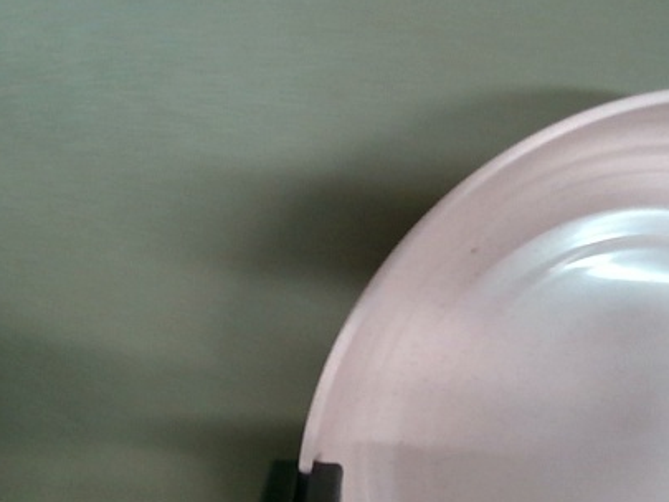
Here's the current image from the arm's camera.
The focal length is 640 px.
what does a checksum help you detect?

It helps detect whether data was corrupted or changed in storage or transfer.

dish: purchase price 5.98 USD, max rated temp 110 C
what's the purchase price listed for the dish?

The dish's purchase price is listed as 5.98 USD.

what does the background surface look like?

It's a plain, dull grey-green surface with some soft shadows on it.

How far do you reckon the spot at pixel (30, 218) is from the pink plate at (603, 407)? Measure in mm. Digits only.

175

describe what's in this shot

A shiny pale pink round dish, partly out of frame on the right, sits on a plain grey-green surface with a dark gripper tip at its rim.

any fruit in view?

No, there's no fruit in view.

